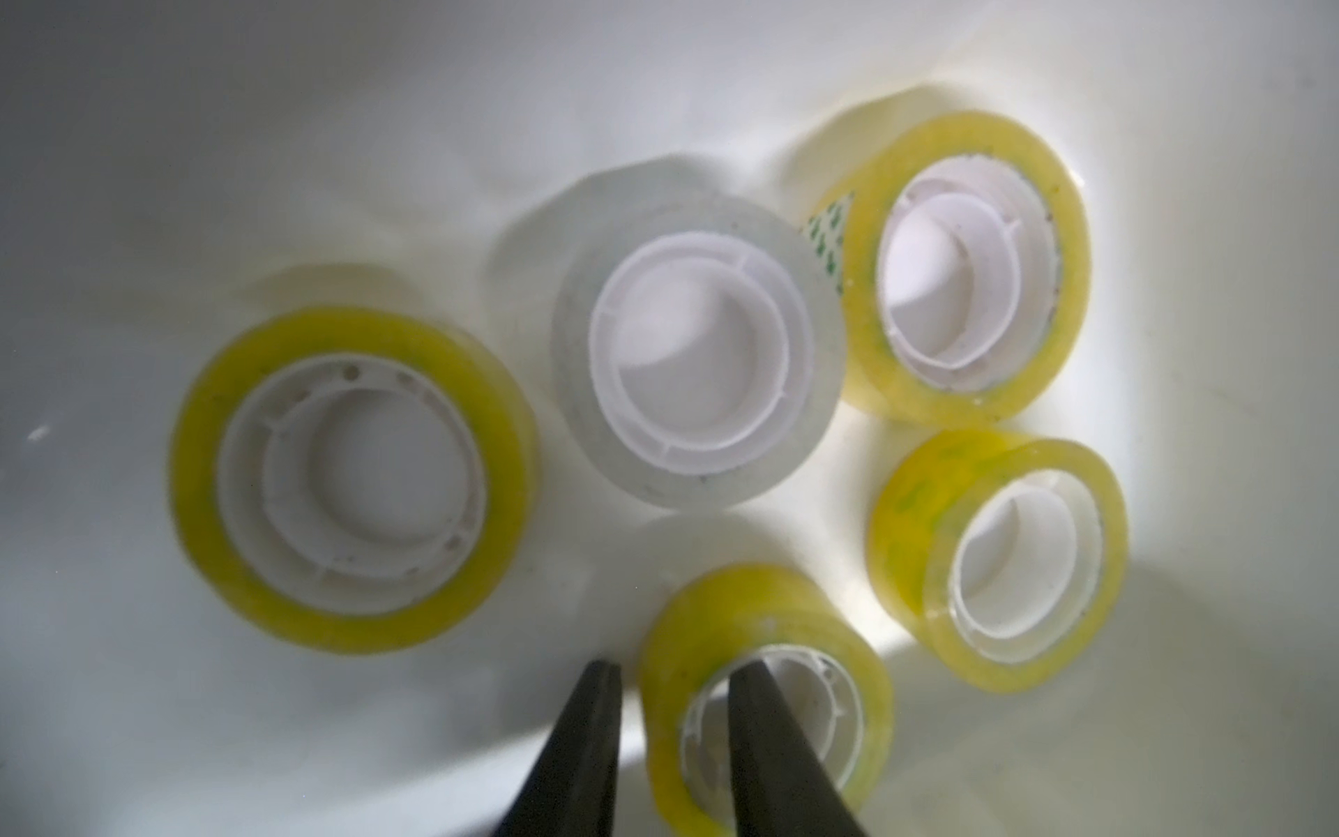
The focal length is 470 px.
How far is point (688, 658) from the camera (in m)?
0.086
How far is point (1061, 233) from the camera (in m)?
0.080
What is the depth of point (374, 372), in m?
0.068
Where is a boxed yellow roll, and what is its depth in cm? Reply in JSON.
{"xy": [950, 234], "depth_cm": 8.7}
